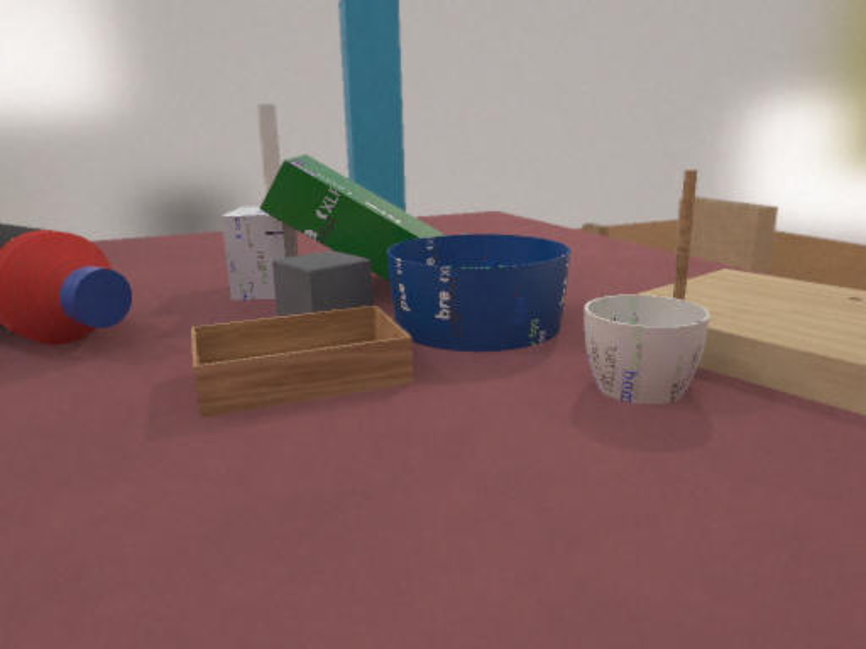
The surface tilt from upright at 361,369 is 0 degrees.
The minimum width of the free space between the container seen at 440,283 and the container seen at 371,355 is 1.5 centimetres.
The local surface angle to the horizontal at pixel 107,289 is 90 degrees.
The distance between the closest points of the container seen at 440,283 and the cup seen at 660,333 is 4.0 centimetres.
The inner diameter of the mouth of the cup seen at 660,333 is 4.7 centimetres.
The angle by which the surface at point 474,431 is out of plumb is 90 degrees.
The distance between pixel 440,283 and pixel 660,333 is 11.2 centimetres.
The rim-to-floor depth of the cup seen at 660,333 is 2.9 centimetres.
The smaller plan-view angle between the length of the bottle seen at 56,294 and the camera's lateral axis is 34 degrees.
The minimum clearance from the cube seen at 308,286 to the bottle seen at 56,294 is 7.4 centimetres.
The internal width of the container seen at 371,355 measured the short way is 5.4 centimetres.
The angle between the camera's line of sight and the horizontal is 17 degrees.
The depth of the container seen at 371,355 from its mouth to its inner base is 2.0 centimetres.
